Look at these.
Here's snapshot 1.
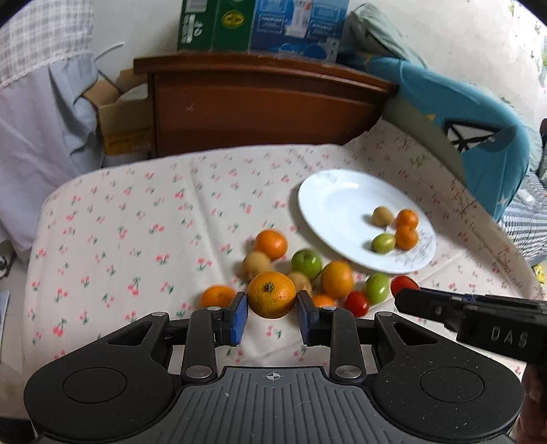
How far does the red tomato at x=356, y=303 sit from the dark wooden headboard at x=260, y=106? Straight line: 36.1 centimeters.
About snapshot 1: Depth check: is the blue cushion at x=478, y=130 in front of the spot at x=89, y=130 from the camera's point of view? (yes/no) yes
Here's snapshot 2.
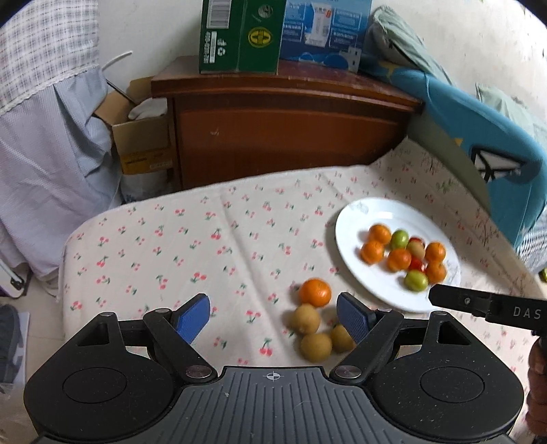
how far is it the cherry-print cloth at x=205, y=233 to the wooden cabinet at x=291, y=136 I get 22.9 centimeters.
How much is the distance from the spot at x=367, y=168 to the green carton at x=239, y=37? About 33.8 centimeters, straight-line.
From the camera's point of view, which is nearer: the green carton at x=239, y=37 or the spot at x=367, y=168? Going with the green carton at x=239, y=37.
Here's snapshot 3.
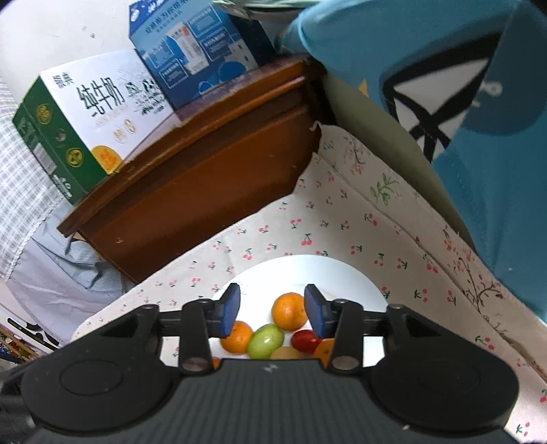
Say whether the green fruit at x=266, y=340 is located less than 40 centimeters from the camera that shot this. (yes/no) yes
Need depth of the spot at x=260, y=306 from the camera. It's roughly 25.1 centimeters from the lens.
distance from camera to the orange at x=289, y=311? The orange at x=289, y=311 sits about 20.5 centimeters away.
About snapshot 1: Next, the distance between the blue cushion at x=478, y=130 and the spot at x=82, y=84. It comes to 76.6 centimeters.
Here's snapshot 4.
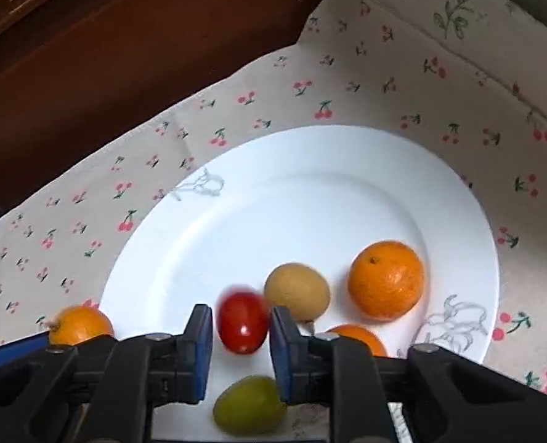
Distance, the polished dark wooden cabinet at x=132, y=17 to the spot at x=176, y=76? 6.7 centimeters or so.
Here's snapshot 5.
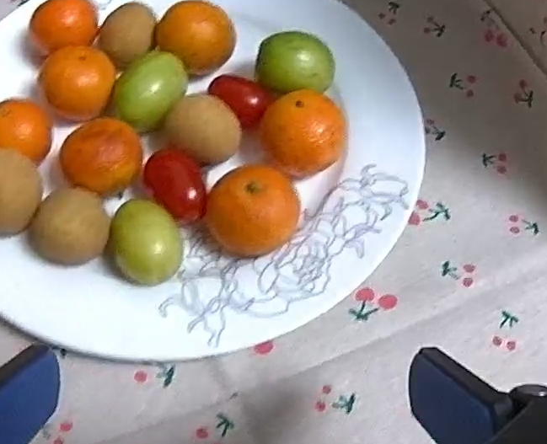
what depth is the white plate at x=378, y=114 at I'd estimate 25.3 centimeters.
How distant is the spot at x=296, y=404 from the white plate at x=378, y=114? About 12.2 centimeters.
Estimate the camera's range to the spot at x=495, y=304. I'd say 22.0 centimeters.
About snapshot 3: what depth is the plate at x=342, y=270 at Roughly 22.6 centimeters.
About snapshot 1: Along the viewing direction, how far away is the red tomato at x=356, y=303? It's about 22.0 centimeters away.
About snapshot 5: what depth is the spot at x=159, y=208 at 21.1 centimeters, roughly.
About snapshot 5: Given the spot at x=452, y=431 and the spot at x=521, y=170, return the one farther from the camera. The farther one is the spot at x=521, y=170.
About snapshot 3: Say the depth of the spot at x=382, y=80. Somewhere near 13.7 centimeters.
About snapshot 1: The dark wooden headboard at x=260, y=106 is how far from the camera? 40.9 centimeters from the camera.
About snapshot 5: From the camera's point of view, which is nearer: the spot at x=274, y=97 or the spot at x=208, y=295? That's the spot at x=208, y=295.
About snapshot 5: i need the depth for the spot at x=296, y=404 Looks like 19.9 centimeters.
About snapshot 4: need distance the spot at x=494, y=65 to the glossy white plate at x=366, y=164 My estimate is 8.8 centimeters.
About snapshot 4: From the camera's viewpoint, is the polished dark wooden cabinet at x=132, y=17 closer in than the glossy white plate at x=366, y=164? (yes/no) no
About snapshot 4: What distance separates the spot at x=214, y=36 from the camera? It's 35.5 centimeters away.
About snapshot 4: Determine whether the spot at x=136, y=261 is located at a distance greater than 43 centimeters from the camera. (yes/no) no
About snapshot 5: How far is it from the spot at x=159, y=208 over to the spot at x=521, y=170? 15.2 centimeters
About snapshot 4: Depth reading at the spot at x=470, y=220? That's 19.4 centimeters.
